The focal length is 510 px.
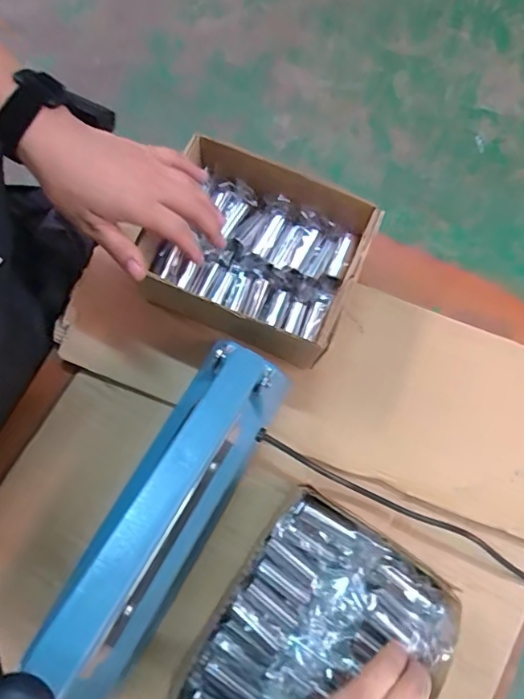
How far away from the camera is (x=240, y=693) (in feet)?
1.302

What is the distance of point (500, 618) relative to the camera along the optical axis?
0.460 m

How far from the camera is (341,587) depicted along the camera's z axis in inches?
16.19

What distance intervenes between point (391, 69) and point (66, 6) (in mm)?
850

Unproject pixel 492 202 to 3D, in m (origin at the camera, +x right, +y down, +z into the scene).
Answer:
(0.530, -0.337, 1.179)

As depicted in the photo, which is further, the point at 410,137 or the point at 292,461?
the point at 410,137

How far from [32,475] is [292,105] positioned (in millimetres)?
1110

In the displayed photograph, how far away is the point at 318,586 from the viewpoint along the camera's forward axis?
1.357 feet

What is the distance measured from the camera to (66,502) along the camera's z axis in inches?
18.54

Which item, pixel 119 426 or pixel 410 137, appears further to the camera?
pixel 410 137

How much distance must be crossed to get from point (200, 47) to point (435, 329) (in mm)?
1096

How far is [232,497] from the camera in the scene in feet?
1.584

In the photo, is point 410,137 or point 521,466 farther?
point 410,137

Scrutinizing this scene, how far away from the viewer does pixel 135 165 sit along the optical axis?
0.393 metres

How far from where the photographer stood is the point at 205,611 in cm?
45.4

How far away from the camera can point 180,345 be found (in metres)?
0.504

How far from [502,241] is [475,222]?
7.4cm

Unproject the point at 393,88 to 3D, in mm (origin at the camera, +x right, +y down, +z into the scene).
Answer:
(319, -634, 1246)

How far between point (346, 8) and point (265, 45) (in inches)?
10.85

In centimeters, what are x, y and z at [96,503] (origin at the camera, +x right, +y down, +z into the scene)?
(-15.2, 14.2, 47.2)
